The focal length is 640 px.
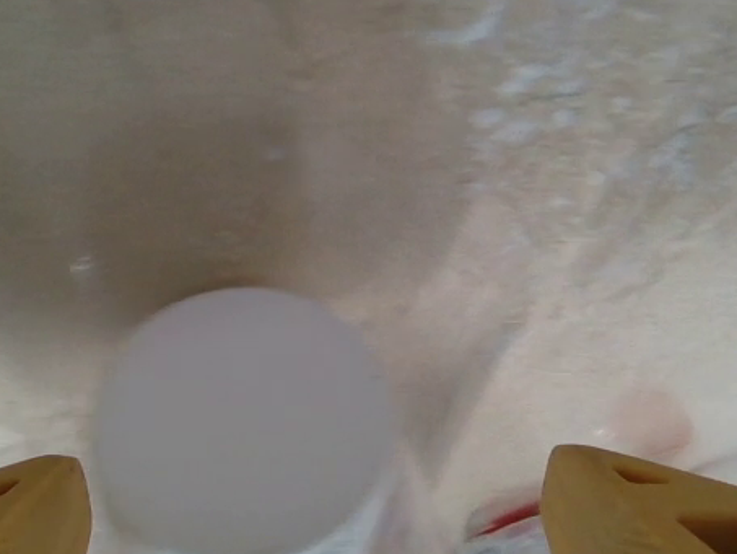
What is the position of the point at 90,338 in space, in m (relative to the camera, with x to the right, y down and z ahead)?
(-0.043, 0.010, 0.095)

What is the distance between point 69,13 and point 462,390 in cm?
11.9

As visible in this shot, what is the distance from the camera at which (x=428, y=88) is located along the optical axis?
0.080 m

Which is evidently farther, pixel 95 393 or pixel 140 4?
pixel 95 393

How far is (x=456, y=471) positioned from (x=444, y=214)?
0.117 m

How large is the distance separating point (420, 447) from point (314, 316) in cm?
9.4

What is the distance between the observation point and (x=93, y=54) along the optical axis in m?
0.062

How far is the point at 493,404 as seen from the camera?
16.3 centimetres

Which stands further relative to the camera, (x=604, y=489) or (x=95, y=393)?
(x=95, y=393)

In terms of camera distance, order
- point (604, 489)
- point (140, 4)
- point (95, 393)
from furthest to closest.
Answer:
point (95, 393)
point (604, 489)
point (140, 4)

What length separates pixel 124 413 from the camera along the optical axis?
77 mm

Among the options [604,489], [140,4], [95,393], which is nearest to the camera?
[140,4]

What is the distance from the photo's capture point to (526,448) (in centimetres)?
19.7

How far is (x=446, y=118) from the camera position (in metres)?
0.085

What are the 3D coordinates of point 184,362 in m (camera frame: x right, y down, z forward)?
(-0.024, 0.011, 0.081)

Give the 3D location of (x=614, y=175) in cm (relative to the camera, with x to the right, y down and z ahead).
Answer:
(4.0, -1.7, 10.7)

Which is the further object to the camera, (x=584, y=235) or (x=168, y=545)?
(x=584, y=235)

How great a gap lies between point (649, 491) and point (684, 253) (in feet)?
0.230

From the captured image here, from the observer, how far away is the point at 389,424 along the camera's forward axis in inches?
3.21

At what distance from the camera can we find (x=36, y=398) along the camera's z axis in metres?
0.102

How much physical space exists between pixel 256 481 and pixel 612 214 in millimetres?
77

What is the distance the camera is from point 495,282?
0.393 ft
